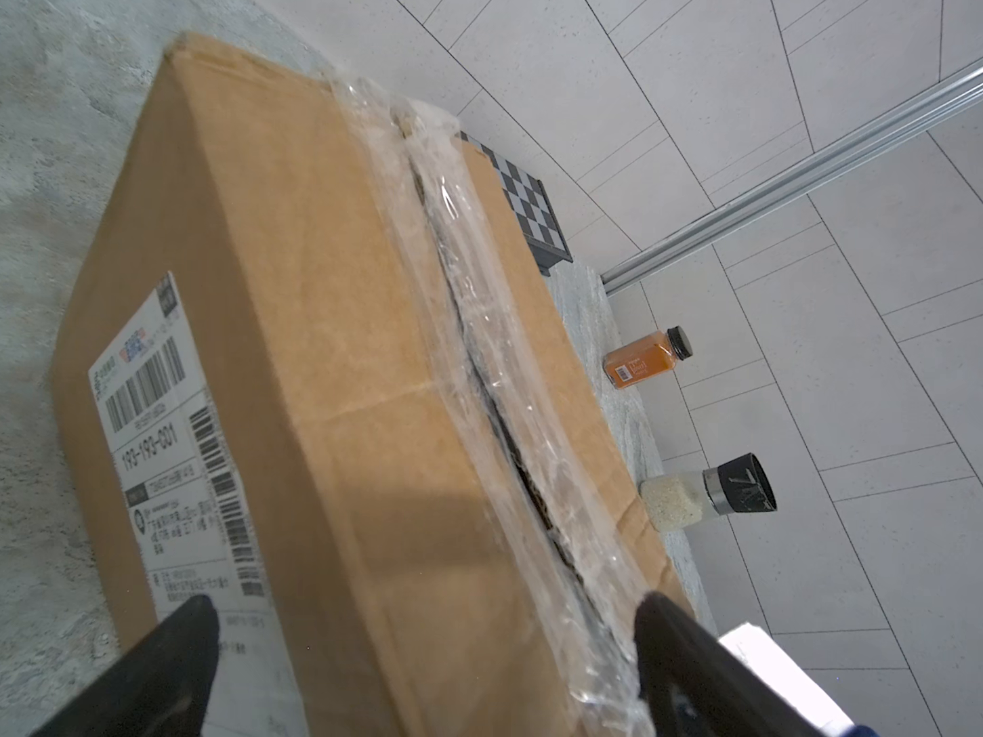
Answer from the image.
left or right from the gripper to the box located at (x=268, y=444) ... Left.
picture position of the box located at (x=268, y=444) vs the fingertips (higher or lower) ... Higher.
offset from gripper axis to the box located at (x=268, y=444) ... Left by 0.029m, then up by 0.036m.
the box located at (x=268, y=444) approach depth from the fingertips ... 0.009m.
